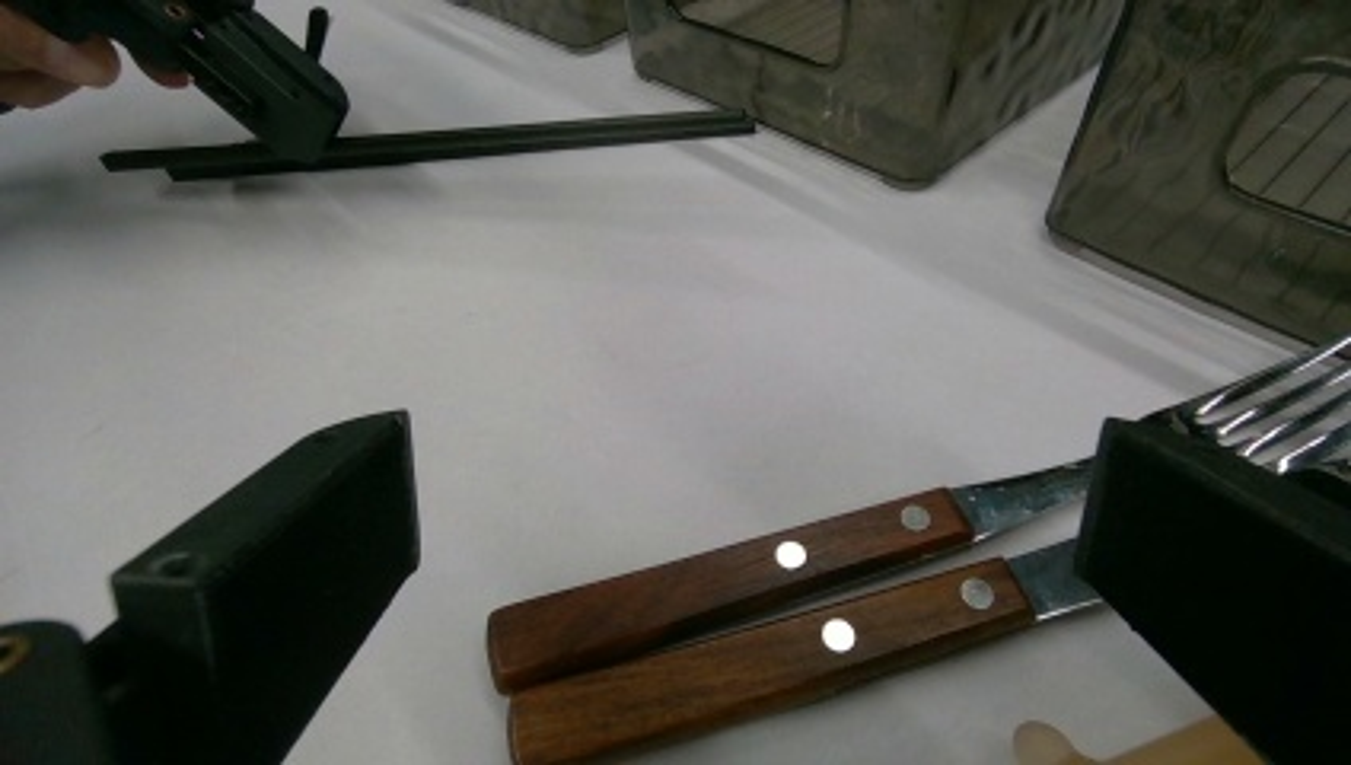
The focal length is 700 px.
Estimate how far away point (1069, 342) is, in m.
0.18
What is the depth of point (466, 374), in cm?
19.2
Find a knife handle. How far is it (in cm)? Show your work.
Location: (584, 629)
Edge pixels: (489, 655), (963, 517)
Span in the image = √((963 - 489)² + (655 - 517)²) = 494 px
Physical span ≈ 9.6 cm
Depth = focal length × physical span / span in the image = 700 × 9.6 / 494 = 13.6 cm
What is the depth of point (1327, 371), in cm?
15.5
